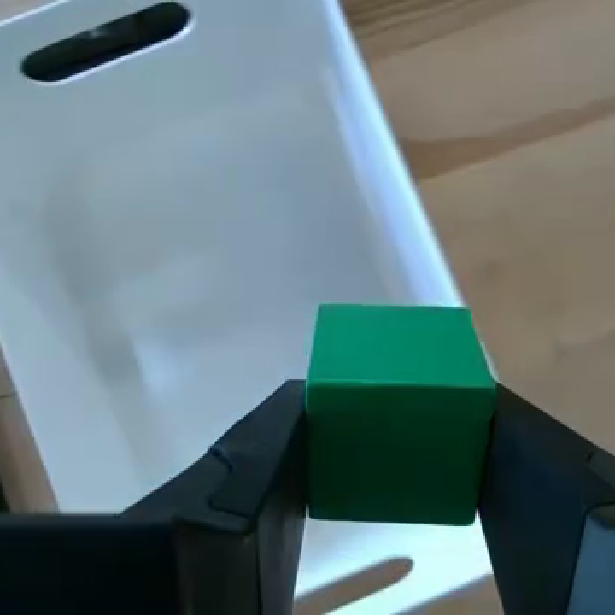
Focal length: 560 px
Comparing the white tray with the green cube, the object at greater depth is the white tray.
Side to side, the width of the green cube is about 3.0 centimeters.
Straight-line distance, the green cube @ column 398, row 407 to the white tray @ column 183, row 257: 16.9 centimeters.
